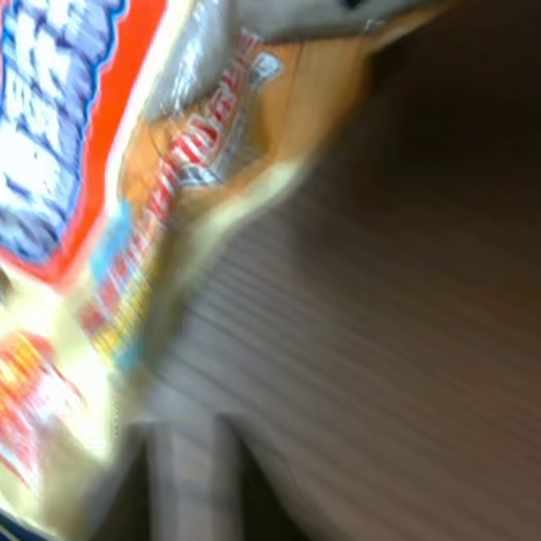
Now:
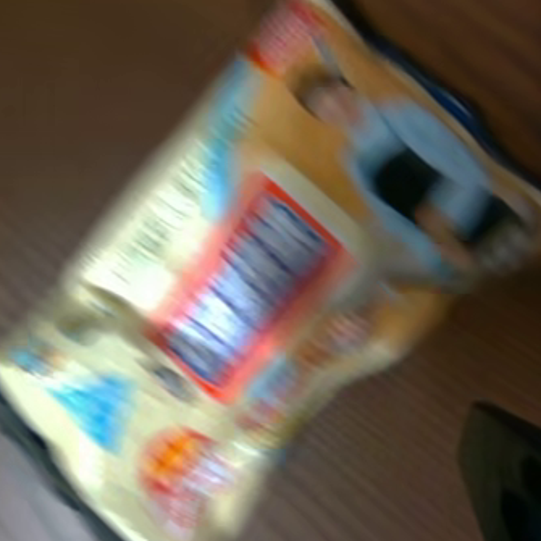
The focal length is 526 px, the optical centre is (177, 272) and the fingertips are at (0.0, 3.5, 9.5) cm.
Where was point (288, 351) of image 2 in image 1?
[127, 194]
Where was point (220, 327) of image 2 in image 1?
[24, 173]
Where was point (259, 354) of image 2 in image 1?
[87, 207]
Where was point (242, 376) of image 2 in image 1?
[72, 244]
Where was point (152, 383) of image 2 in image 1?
out of view
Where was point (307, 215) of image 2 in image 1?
out of view
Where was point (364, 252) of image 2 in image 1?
out of view
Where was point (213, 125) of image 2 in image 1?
out of view
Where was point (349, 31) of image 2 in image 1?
out of view
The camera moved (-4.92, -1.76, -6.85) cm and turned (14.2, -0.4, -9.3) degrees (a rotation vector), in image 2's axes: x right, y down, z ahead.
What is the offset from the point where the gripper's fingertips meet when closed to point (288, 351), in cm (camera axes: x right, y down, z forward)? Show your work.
Match in image 1: (127, 194)
Lens distortion: small
Corrected for the turn = (127, 194) rotated by (-14.2, 0.4, 9.3) degrees = (134, 318)
Shift in x = 134 - 288 = -154 px
Pixels from centre = 134 - 177 = -43 px
Depth = (focal length * move right - pixels from centre * move ahead) / shift = (526 * (-4.92) - (-43) * (-6.85)) / (-154) = (-2587.92 - 294.55) / (-154) = -2882.47 / (-154) = 18.7 cm
Right of the camera = (x - centre x) * depth / focal length = (288 - 177) * 18.7 / 526 = 3.9 cm
Down from the camera = (y - centre y) * depth / focal length = (351 - 272) * 18.7 / 526 = 2.8 cm
From the fingertips = (right, down, depth) - fingertips = (3.9, 2.8, 18.7) - (0.0, 3.5, 9.5) = (3.9, -0.7, 9.2) cm
Between the fingers? no
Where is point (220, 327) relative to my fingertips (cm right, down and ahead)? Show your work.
Match in image 1: (24, 173)
Lens distortion: small
Corrected for the turn = (24, 173) rotated by (-14.2, 0.4, 9.3) degrees = (38, 282)
Shift in x = 38 - 220 = -182 px
Pixels from centre = 38 - 177 = -139 px
Depth = (focal length * move right - pixels from centre * move ahead) / shift = (526 * (-4.92) - (-139) * (-6.85)) / (-182) = (-2587.92 - 952.15) / (-182) = -3540.07 / (-182) = 19.5 cm
Right of the camera = (x - centre x) * depth / focal length = (220 - 177) * 19.5 / 526 = 1.6 cm
Down from the camera = (y - centre y) * depth / focal length = (327 - 272) * 19.5 / 526 = 2.0 cm
From the fingertips = (right, down, depth) - fingertips = (1.6, 2.0, 19.5) - (0.0, 3.5, 9.5) = (1.6, -1.5, 10.0) cm
Between the fingers? no
